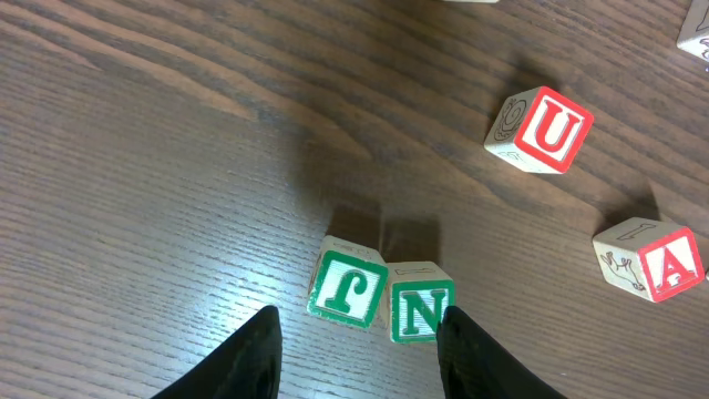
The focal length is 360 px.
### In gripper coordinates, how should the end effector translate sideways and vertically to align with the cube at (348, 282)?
0.3 cm to the left; 2.9 cm down

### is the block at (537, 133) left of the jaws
no

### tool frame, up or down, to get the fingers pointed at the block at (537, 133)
up

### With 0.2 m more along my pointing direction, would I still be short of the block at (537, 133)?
no

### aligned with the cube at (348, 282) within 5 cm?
yes

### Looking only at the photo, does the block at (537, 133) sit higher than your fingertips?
yes

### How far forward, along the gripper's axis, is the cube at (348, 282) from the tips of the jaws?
5.5 cm

